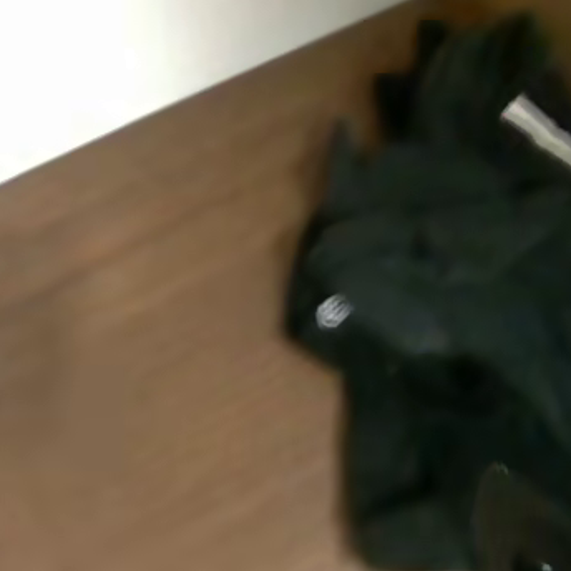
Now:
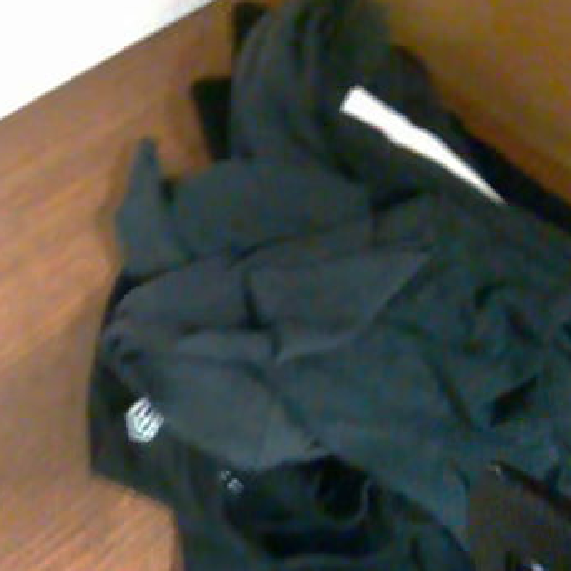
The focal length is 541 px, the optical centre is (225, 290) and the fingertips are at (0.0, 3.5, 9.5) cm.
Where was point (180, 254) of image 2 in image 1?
[365, 205]
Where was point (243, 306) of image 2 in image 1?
[415, 245]
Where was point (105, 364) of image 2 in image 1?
[306, 271]
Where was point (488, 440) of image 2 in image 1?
out of view
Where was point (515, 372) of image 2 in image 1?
out of view
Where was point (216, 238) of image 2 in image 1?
[395, 196]
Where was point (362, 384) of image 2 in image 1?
[495, 311]
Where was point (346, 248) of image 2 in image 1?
[491, 215]
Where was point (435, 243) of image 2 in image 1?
[557, 220]
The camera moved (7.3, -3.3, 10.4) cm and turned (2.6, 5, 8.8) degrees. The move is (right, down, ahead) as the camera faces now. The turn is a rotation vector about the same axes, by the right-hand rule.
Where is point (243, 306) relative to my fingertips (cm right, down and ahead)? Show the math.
In image 1: (415, 245)
Lens distortion: small
Without the rotation = (415, 245) rotated by (-2.6, -5, -8.8) degrees = (356, 246)
Parallax in x = 356 - 243 = 113 px
Pixels from centre = 356 - 225 = 131 px
Depth = (focal length × move right - pixels from centre × move ahead) / parallax = (541 × 7.3 - 131 × 10.4) / 113 = (3949.3 - 1362.4) / 113 = 2586.9 / 113 = 22.9 cm
Right of the camera = (x - centre x) × depth / focal length = (243 - 225) × 22.9 / 541 = 0.8 cm
Down from the camera = (y - centre y) × depth / focal length = (306 - 290) × 22.9 / 541 = 0.7 cm
Offset = (right, down, depth) - fingertips = (0.8, 0.7, 22.9) - (0.0, 3.5, 9.5) = (0.8, -2.8, 13.4) cm
Between the fingers? no
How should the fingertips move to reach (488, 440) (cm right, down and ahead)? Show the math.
In image 1: out of view, so can't triangulate
Depth by eye ≈ 20.8 cm
Right of the camera = (x - centre x) × depth / focal length = (488 - 225) × 20.8 / 541 = 10.1 cm
Down from the camera = (y - centre y) × depth / focal length = (440 - 290) × 20.8 / 541 = 5.8 cm
Offset = (right, down, depth) - fingertips = (10.1, 5.8, 20.8) - (0.0, 3.5, 9.5) = (10.1, 2.3, 11.3) cm
Between the fingers? no
